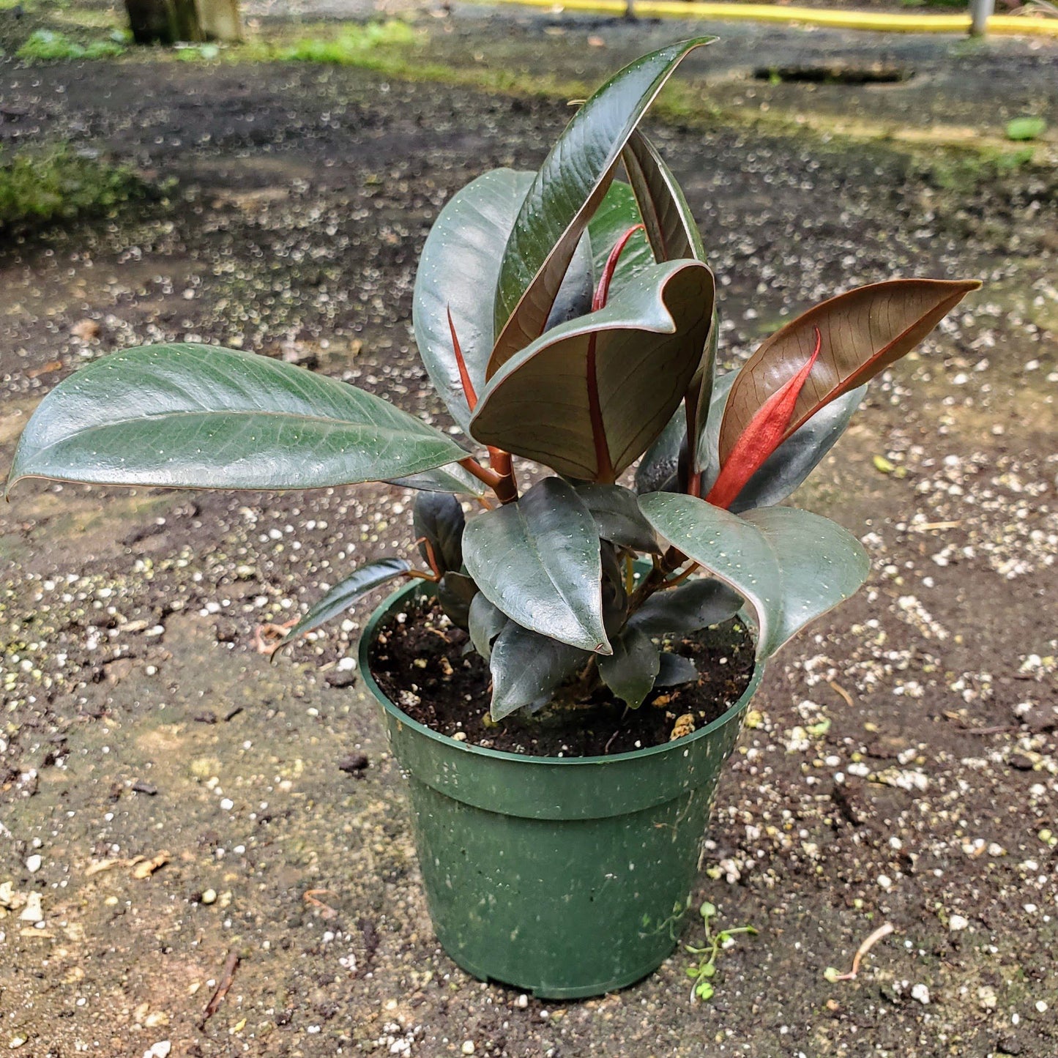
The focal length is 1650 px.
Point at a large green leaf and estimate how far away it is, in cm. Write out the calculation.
Location: (218, 425)
Opposite edges: (34, 418), (453, 440)
Size in the image = √((453 - 34)² + (440 - 418)²) = 420 px
Actual size ≈ 13.8 cm
Depth = focal length × actual size / size in the image = 1650 × 13.8 / 420 = 54.2 cm
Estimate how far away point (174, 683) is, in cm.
89.5
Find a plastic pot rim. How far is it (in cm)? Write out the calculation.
Location: (499, 753)
Opposite edges: (356, 660), (722, 727)
Size in the image = √((722 - 356)² + (727 - 660)²) = 372 px
Actual size ≈ 14.8 cm
Depth = focal length × actual size / size in the image = 1650 × 14.8 / 372 = 65.6 cm
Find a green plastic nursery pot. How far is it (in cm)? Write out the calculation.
Location: (556, 846)
Opposite edges: (395, 755), (687, 898)
Size in the image = √((687 - 395)² + (898 - 755)²) = 325 px
Actual size ≈ 13.3 cm
Depth = focal length × actual size / size in the image = 1650 × 13.3 / 325 = 67.5 cm
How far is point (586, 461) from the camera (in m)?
0.588
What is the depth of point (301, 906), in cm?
76.6
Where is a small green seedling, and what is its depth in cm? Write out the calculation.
Location: (710, 953)
Opposite edges: (694, 1002), (715, 905)
Size in the image = √((715 - 694)² + (1002 - 905)²) = 99 px
Actual size ≈ 4.5 cm
Depth = focal length × actual size / size in the image = 1650 × 4.5 / 99 = 75.0 cm
